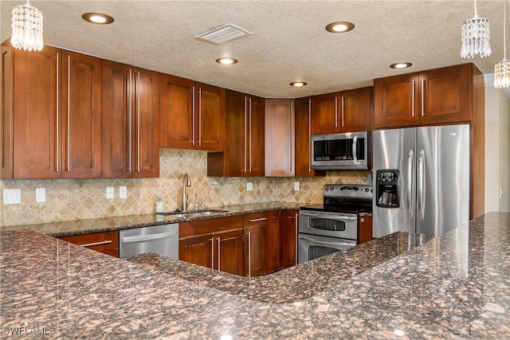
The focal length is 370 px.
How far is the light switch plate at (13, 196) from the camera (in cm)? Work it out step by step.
Edges: (2, 196), (21, 196)
True size ~ 14.1 cm
Size in pixels = 21 - 2 = 19 px
Depth = focal length * true size / size in pixels = 370 * 14.1 / 19 = 274.6 cm
